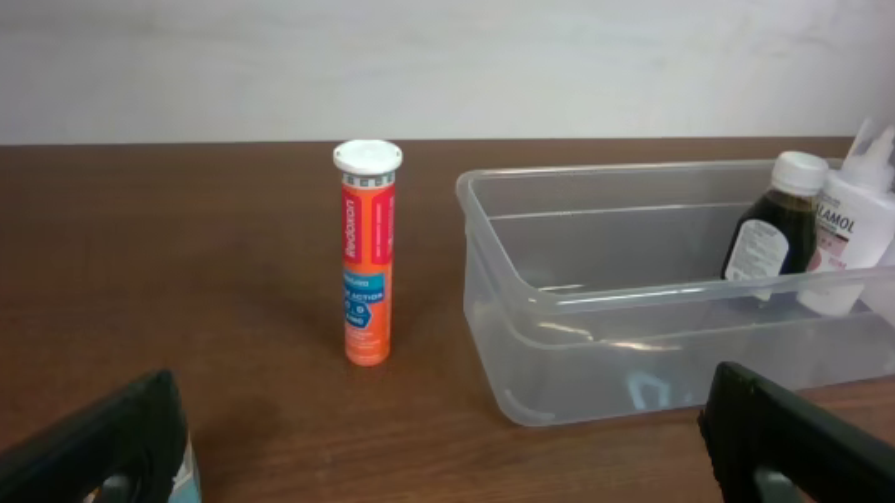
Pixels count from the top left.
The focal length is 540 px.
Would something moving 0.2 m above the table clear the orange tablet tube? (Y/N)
Y

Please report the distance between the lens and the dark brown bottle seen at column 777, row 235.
I'd estimate 0.364 m.

